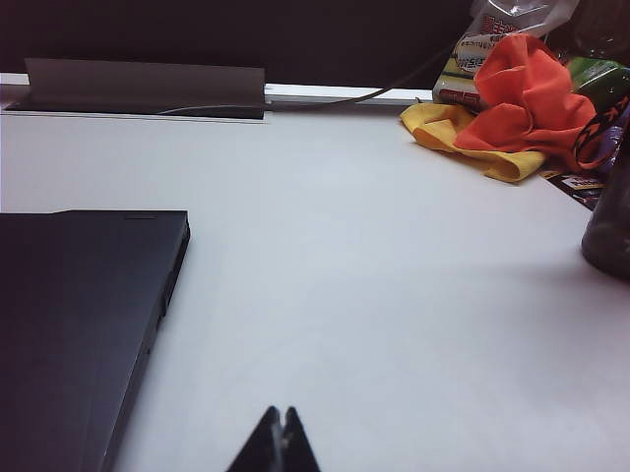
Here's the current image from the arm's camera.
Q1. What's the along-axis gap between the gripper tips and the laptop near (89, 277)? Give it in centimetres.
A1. 17.8 cm

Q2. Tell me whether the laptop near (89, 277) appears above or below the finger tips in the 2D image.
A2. above

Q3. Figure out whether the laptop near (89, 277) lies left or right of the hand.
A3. left

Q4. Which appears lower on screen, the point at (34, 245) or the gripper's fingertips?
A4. the gripper's fingertips

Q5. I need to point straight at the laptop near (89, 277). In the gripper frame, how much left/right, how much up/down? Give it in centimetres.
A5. 15.1 cm left and 10.2 cm down

